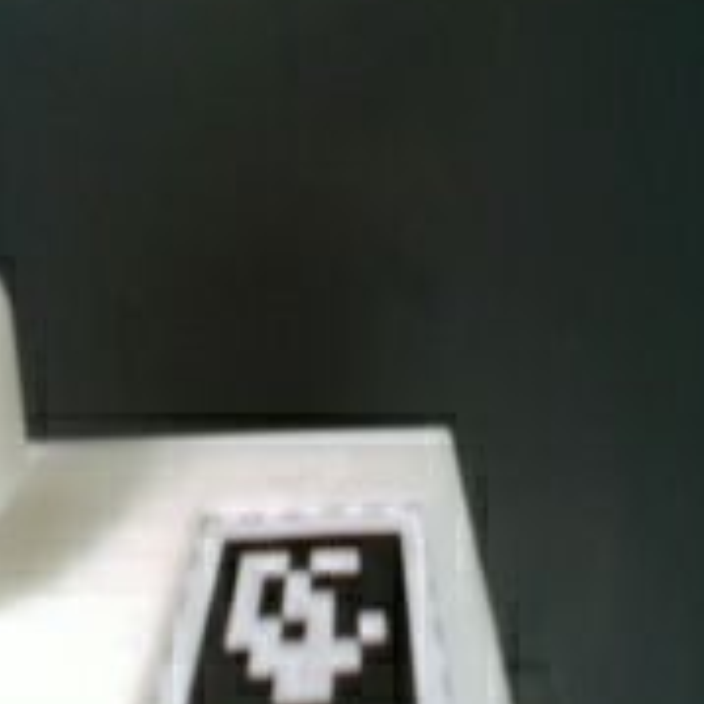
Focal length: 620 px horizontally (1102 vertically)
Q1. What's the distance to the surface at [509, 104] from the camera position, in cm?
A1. It's about 13.3 cm away.

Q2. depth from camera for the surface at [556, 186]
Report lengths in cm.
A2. Approximately 13.5 cm.

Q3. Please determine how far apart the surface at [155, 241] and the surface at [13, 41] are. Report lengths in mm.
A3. About 37 mm.

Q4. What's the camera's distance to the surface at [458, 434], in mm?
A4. Around 145 mm.

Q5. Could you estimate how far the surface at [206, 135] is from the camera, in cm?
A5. It's roughly 13.7 cm from the lens.

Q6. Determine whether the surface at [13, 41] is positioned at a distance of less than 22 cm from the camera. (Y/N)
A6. Y

